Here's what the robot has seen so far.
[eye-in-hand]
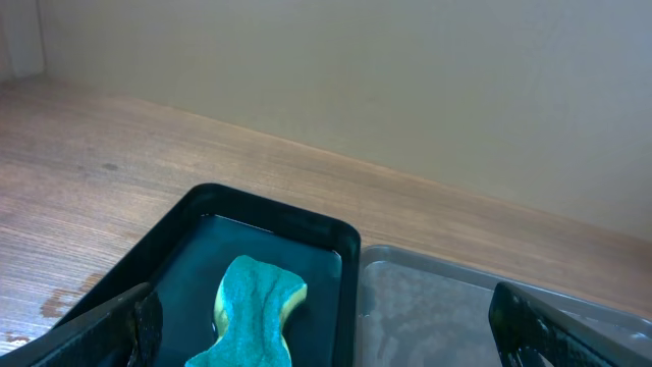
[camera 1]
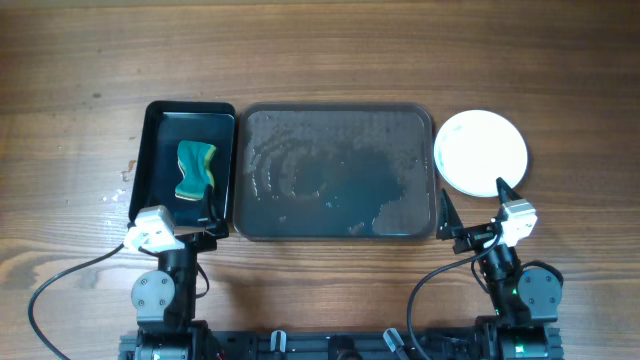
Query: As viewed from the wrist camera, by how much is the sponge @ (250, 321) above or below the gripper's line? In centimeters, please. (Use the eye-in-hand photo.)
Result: Roughly 12.2 centimetres down.
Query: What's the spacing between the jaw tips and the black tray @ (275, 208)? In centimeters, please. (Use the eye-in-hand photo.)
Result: Around 27.0 centimetres, I'd say.
